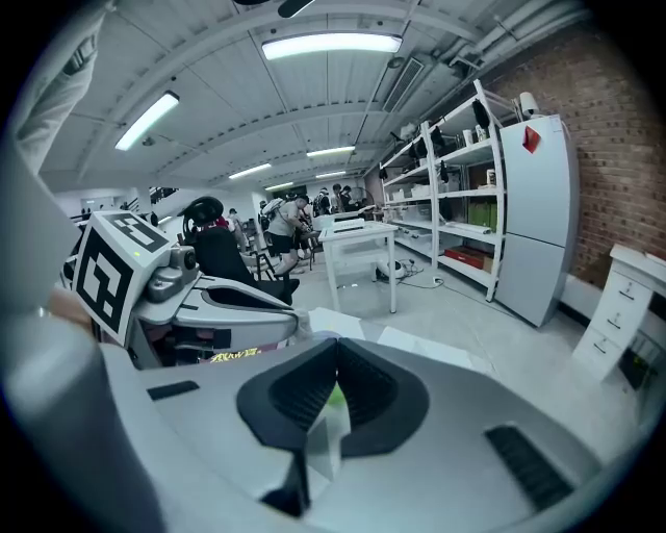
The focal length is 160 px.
depth of point (407, 265) (feet) = 7.5
deeper of point (372, 157) and point (266, 149) = point (372, 157)
lens-to-point (281, 245) distance (feet) = 8.6
distance from camera to point (416, 265) (feet) = 7.3
distance camera to point (277, 189) (feet) = 16.3
